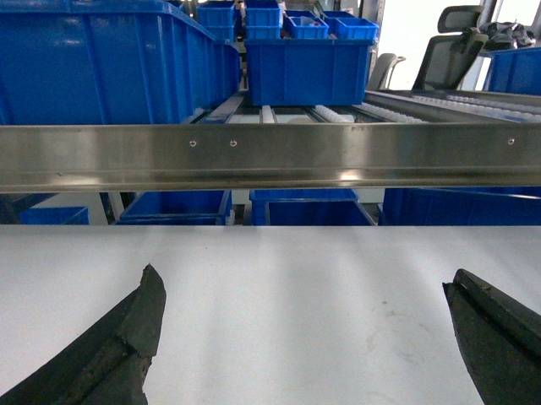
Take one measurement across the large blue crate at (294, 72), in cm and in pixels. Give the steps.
Real size ≈ 33.0 cm
Edges: (248, 72), (367, 72)
Size in the image = 367 − 248 = 119 px
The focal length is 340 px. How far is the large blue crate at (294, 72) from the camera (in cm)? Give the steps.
Depth = focal length × real size ÷ size in the image = 340 × 33.0 ÷ 119 = 94.3 cm
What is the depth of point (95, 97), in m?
0.461
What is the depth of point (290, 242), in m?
0.553
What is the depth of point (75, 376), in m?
0.069
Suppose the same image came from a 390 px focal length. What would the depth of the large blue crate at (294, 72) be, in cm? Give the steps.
Depth = focal length × real size ÷ size in the image = 390 × 33.0 ÷ 119 = 108.2 cm
